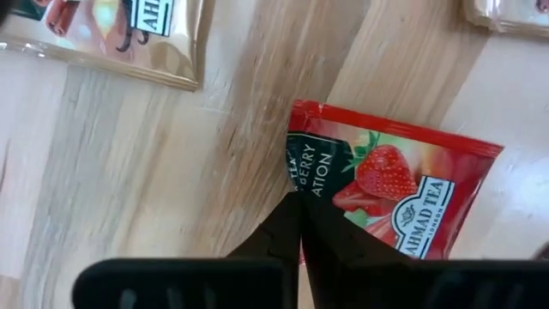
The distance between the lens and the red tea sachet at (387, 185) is 0.11 meters.
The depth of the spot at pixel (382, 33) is 0.09 meters.
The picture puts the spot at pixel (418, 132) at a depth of 0.10 meters.
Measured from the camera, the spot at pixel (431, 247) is 0.11 meters away.
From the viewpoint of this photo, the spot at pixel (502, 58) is 0.10 meters away.
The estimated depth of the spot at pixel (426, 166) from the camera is 0.10 meters.
